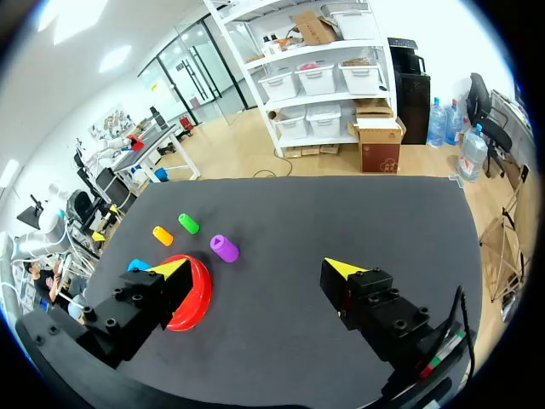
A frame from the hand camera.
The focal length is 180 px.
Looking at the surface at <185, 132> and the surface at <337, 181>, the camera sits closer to the surface at <337, 181>.
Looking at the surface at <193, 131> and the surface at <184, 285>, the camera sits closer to the surface at <184, 285>.
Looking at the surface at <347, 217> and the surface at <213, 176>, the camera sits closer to the surface at <347, 217>.
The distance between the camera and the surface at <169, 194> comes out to 61.4 cm.
